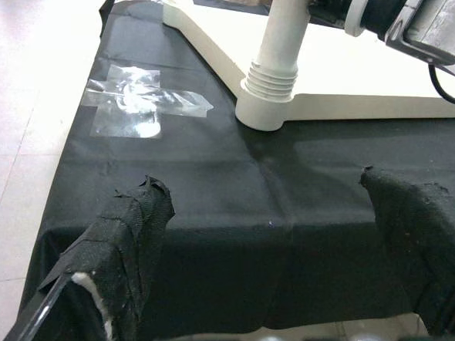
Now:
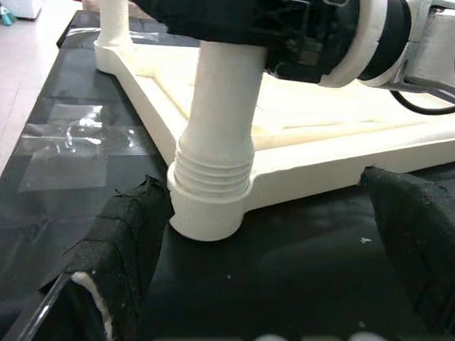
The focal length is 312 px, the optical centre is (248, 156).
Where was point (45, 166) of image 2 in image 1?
[109, 116]
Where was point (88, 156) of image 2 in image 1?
[144, 111]
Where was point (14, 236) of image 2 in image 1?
[91, 169]
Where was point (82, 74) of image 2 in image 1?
[131, 39]
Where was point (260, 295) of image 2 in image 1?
[294, 240]
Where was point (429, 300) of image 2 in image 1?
on the gripper
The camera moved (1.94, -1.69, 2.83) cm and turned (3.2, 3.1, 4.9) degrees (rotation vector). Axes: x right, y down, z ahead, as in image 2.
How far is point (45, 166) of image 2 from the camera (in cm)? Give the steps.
In image 1: (109, 116)
Lens distortion: small
Without the rotation = (109, 116) rotated by (-3.2, -3.1, -4.9) degrees = (87, 146)
Disparity in x = 87 - 45 = 42 px
Pixels from centre = 87 - 248 = -161 px
Depth = (focal length * move right - pixels from centre * move ahead) / disparity = (312 * 1.94 - (-161) * 2.83) / 42 = (605.28 - (-455.63)) / 42 = 1060.91 / 42 = 25.3 cm
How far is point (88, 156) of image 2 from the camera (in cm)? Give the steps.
In image 1: (144, 111)
Lens distortion: small
Without the rotation = (144, 111) rotated by (-3.2, -3.1, -4.9) degrees = (123, 138)
Disparity in x = 123 - 88 = 35 px
Pixels from centre = 123 - 248 = -125 px
Depth = (focal length * move right - pixels from centre * move ahead) / disparity = (312 * 1.94 - (-125) * 2.83) / 35 = (605.28 - (-353.75)) / 35 = 959.03 / 35 = 27.4 cm
